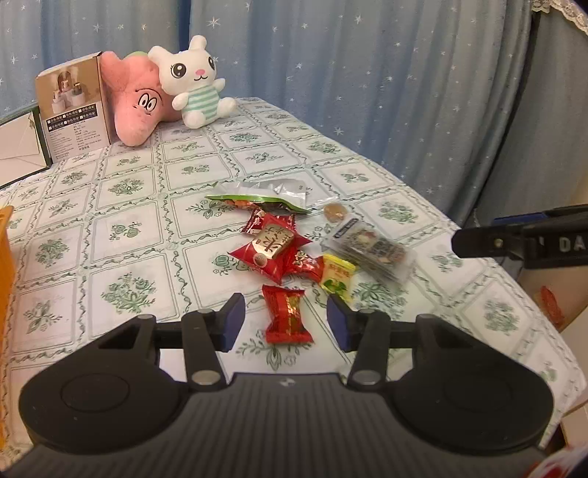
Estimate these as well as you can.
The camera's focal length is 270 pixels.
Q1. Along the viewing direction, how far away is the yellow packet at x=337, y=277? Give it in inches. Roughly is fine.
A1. About 9 in

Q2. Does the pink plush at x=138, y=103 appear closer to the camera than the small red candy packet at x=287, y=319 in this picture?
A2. No

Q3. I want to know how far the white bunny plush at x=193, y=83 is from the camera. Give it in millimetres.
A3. About 422 mm

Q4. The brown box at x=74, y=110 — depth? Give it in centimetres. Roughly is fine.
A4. About 35 cm

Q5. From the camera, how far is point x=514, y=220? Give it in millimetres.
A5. About 123 mm

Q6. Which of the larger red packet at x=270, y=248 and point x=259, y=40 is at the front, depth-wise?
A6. The larger red packet at x=270, y=248

